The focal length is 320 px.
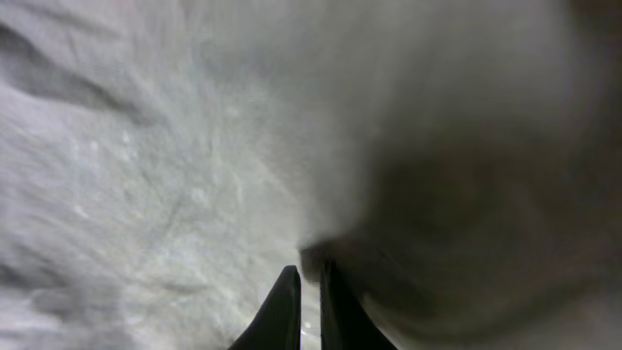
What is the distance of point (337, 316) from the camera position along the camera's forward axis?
6.5 centimetres

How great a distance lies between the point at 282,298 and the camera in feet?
0.24

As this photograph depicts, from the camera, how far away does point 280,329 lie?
0.06 m

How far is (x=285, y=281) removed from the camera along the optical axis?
82 mm

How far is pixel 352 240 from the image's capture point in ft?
0.32

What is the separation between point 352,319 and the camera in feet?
0.21

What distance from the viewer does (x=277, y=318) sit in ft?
0.21
